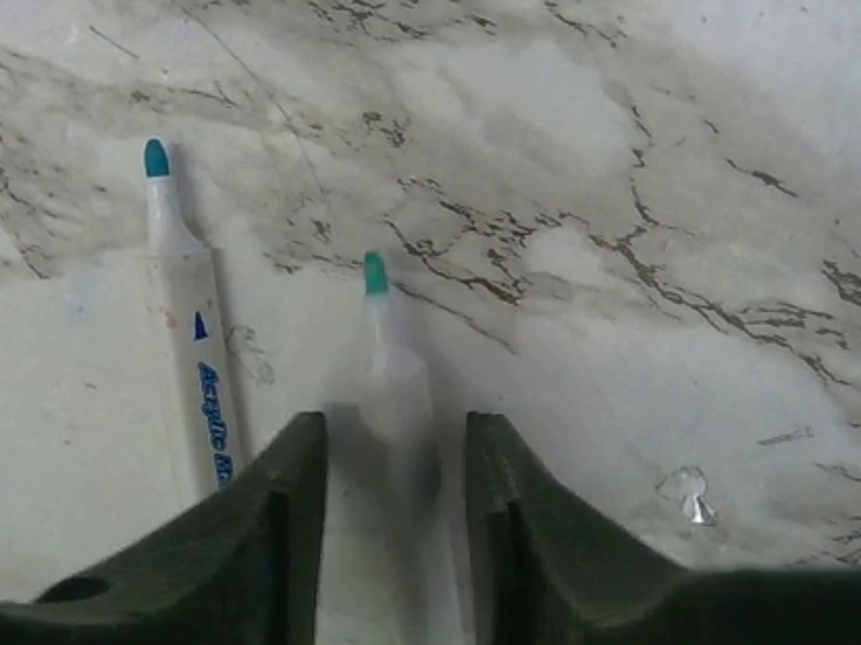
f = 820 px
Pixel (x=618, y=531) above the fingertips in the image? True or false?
False.
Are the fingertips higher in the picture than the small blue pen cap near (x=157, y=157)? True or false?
False.
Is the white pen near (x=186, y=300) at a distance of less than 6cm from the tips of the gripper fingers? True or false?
True
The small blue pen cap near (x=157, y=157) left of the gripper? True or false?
True
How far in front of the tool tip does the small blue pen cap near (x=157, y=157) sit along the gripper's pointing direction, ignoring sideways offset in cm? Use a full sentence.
The axial distance from the jaws to the small blue pen cap near (x=157, y=157) is 3.6cm.
